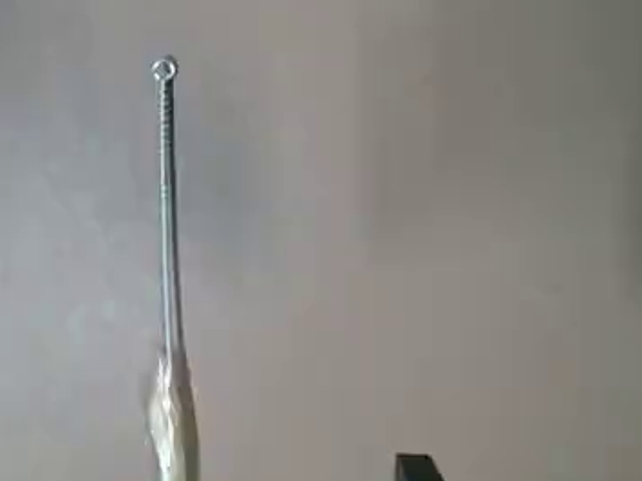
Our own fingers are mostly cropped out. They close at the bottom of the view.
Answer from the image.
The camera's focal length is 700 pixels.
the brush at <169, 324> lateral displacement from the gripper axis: 1.4 cm to the left.
